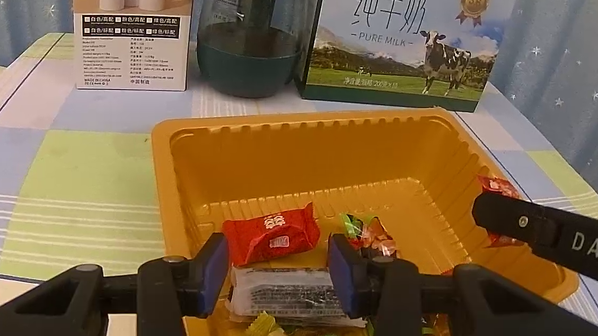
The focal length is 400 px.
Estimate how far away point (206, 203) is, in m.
0.305
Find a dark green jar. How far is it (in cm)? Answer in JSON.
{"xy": [253, 14], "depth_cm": 40.8}
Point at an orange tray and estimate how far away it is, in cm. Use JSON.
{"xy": [410, 167], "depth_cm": 36.5}
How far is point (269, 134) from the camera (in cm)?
29.8
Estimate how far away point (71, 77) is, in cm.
43.6
